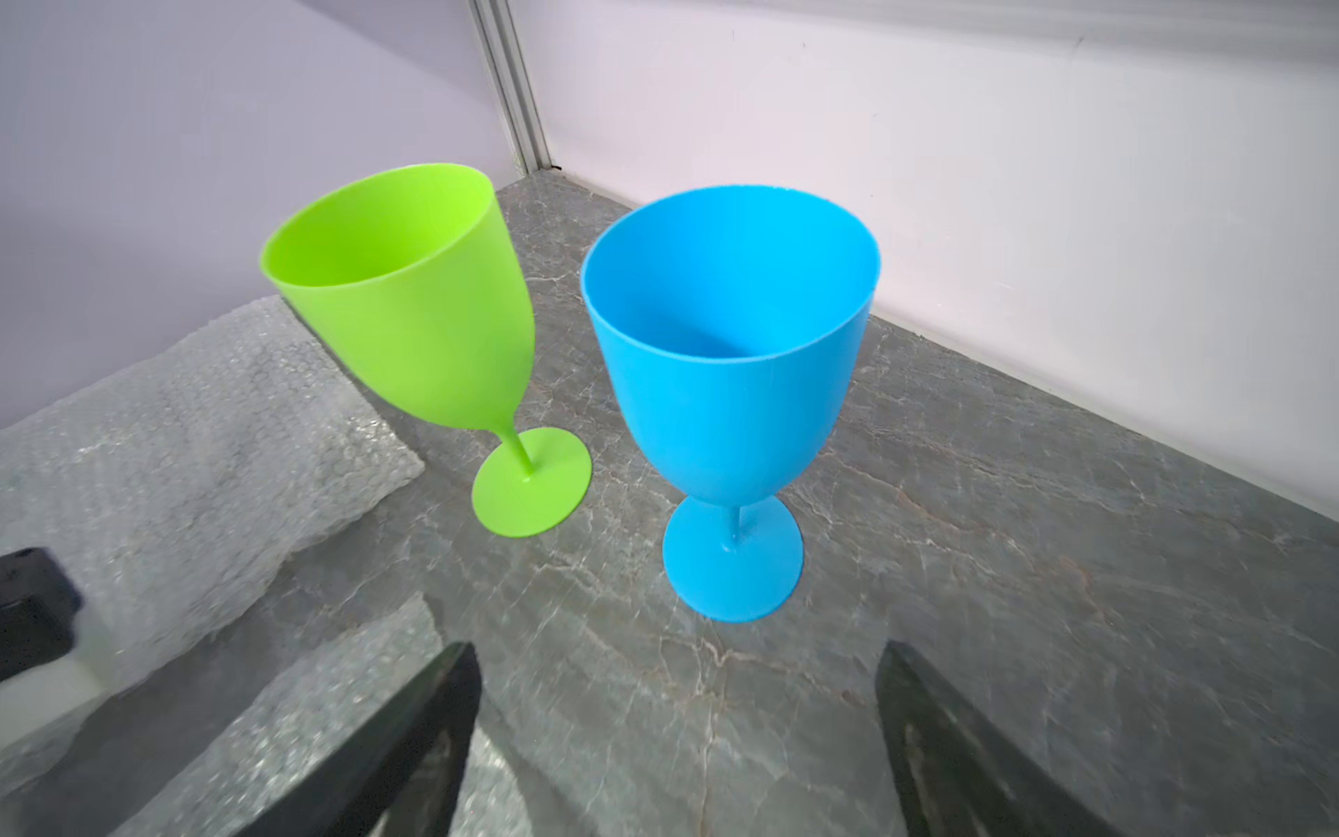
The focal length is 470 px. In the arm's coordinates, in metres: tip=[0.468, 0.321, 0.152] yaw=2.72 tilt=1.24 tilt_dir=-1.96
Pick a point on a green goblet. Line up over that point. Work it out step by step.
Green goblet: pixel (427, 319)
Where the gripper would land: (709, 787)
Error right in the image: about -0.084 m
Error up in the image: about 0.102 m
Image right, in the arm's axes = (cos(yaw), sin(yaw)) = (cos(2.72), sin(2.72)) = (-0.912, 0.409)
Image up, in the arm's axes = (-sin(yaw), cos(yaw)) = (-0.409, -0.912)
Move = error right * image right + error up * image up = -0.084 * (-0.912, 0.409) + 0.102 * (-0.409, -0.912) = (0.035, -0.127) m
Target = tip + move = (0.468, 0.321) + (0.035, -0.127) = (0.503, 0.194) m
Distance to move = sqrt(0.035^2 + (-0.127)^2) = 0.132 m
Lined up to begin with (within 0.02 m)? 0.132 >= 0.02, so no
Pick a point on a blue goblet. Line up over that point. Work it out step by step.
Blue goblet: pixel (731, 376)
Where the gripper would land: (709, 787)
Error right in the image: about 0.016 m
Error up in the image: about 0.050 m
Image right, in the arm's axes = (cos(yaw), sin(yaw)) = (cos(2.72), sin(2.72)) = (-0.912, 0.409)
Image up, in the arm's axes = (-sin(yaw), cos(yaw)) = (-0.409, -0.912)
Move = error right * image right + error up * image up = 0.016 * (-0.912, 0.409) + 0.050 * (-0.409, -0.912) = (-0.035, -0.039) m
Target = tip + move = (0.468, 0.321) + (-0.035, -0.039) = (0.433, 0.282) m
Distance to move = sqrt((-0.035)^2 + (-0.039)^2) = 0.052 m
Lined up to begin with (within 0.02 m)? 0.052 >= 0.02, so no
